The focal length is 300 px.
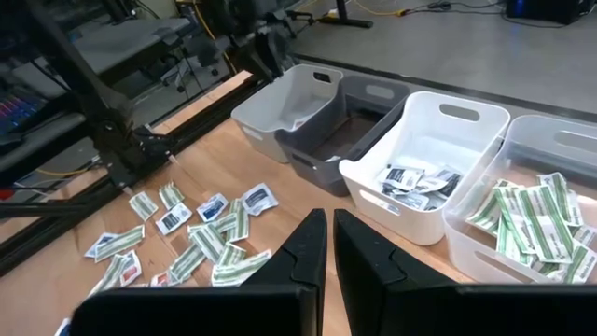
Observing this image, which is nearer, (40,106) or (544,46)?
(40,106)

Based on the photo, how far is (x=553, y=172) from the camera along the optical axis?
1.210ft

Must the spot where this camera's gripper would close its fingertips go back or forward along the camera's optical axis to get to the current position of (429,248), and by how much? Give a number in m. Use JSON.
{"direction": "forward", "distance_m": 0.248}

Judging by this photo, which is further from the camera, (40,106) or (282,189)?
(40,106)

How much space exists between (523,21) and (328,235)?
2844mm

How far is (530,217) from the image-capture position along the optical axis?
0.328m

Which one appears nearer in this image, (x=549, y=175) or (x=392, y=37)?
(x=549, y=175)

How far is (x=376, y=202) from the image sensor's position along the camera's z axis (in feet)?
1.177

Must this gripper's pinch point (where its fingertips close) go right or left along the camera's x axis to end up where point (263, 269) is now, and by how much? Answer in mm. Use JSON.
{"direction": "left", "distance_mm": 19}

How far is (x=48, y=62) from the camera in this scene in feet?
1.543

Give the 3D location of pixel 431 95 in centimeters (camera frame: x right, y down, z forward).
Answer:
(18.3, -10.5, 43.5)

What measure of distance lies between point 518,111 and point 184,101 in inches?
109.21

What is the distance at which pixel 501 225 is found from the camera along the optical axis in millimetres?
336

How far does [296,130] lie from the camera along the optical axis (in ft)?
1.643

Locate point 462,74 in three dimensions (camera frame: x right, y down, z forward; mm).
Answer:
(1081, -645, 2059)

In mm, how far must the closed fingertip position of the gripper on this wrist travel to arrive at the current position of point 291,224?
339

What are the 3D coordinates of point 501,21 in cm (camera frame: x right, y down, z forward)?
(159.7, -119.5, 242.7)

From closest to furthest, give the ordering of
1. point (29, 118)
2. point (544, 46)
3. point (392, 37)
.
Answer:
point (29, 118), point (544, 46), point (392, 37)

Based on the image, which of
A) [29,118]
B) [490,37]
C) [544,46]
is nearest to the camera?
[29,118]

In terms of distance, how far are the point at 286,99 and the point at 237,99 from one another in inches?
6.78

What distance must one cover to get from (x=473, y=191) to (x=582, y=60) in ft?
7.224

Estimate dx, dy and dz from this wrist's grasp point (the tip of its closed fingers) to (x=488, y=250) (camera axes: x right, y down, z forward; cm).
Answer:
(14.9, 5.3, 15.1)

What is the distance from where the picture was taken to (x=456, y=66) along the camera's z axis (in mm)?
2141

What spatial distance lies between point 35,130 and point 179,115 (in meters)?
0.413

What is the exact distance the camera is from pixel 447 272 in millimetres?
333

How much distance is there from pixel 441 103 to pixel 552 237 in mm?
214

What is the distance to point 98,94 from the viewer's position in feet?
1.703
